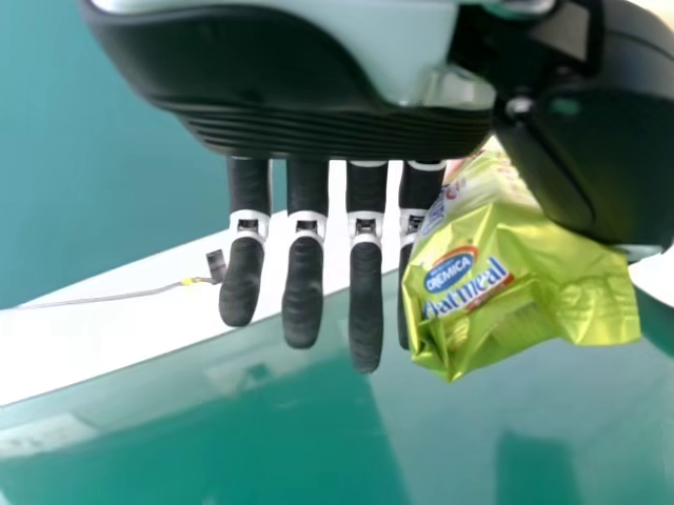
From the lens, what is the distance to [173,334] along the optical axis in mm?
349

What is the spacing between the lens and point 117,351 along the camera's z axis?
1.112 feet

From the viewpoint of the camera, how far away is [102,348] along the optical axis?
338mm
